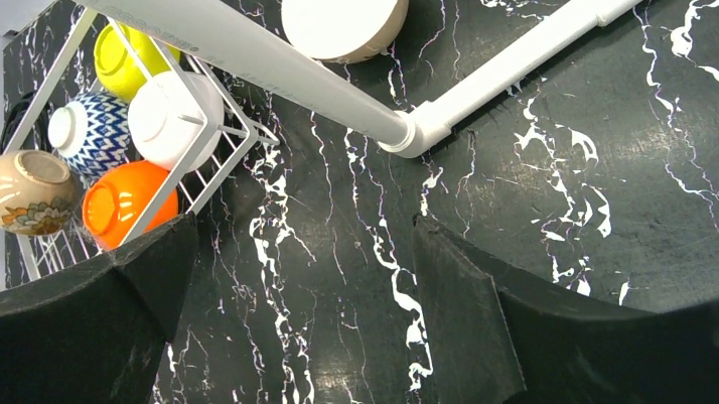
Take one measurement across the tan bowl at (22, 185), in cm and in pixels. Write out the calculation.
Actual size ≈ 9.5 cm
Edges: (21, 151), (21, 233)
Apparent size = 233 - 151 = 82 px
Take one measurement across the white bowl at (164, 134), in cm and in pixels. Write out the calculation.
Actual size ≈ 9.9 cm
Edges: (136, 146), (208, 81)
Apparent size = sqrt((208 - 136)^2 + (146 - 81)^2) = 97 px
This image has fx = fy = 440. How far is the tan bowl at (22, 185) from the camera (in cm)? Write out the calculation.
Distance from the camera = focal length * actual size / apparent size = 440 * 9.5 / 82 = 51.0 cm
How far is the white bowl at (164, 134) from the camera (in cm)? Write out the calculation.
Distance from the camera = focal length * actual size / apparent size = 440 * 9.9 / 97 = 44.9 cm
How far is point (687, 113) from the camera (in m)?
0.286
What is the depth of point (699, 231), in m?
0.276
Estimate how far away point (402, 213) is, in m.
0.383
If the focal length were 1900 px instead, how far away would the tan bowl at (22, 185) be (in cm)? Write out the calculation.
Distance from the camera = focal length * actual size / apparent size = 1900 * 9.5 / 82 = 220.1 cm
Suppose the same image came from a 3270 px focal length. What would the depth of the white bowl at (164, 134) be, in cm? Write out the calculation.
Distance from the camera = focal length * actual size / apparent size = 3270 * 9.9 / 97 = 333.7 cm
